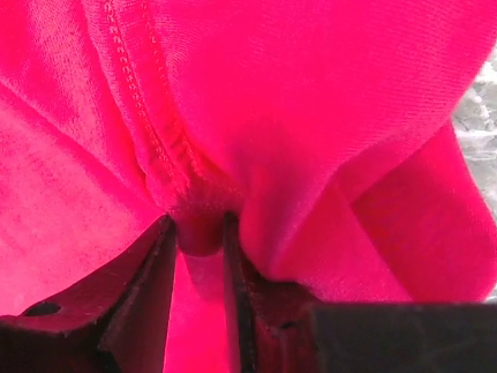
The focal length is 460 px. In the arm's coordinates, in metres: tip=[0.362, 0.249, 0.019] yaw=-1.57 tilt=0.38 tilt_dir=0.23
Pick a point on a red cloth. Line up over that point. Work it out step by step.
Red cloth: pixel (70, 68)
Where the gripper would land: (198, 226)
Error right in the image ≈ -0.032 m
Error up in the image ≈ 0.054 m
Image right, in the arm's axes = (cos(yaw), sin(yaw)) = (cos(-1.57), sin(-1.57)) = (0.001, -1.000)
Image up, in the arm's axes = (-sin(yaw), cos(yaw)) = (1.000, 0.001)
Move = error right * image right + error up * image up = -0.032 * (0.001, -1.000) + 0.054 * (1.000, 0.001) = (0.054, 0.032) m
Target = tip + move = (0.362, 0.249) + (0.054, 0.032) = (0.416, 0.281) m
Distance to move = sqrt(0.054^2 + 0.032^2) = 0.063 m
Lined up to begin with (within 0.02 m)? 0.063 >= 0.02, so no
